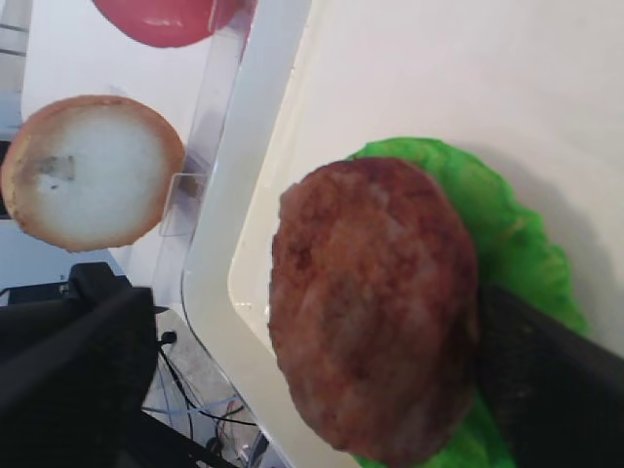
**Question:** How much must you move, and which ways, to put your fingers on the patty? Use centimetres. Just the number. Positive means right and down and forward.
**Answer:** 1.5, 0.1, -0.6

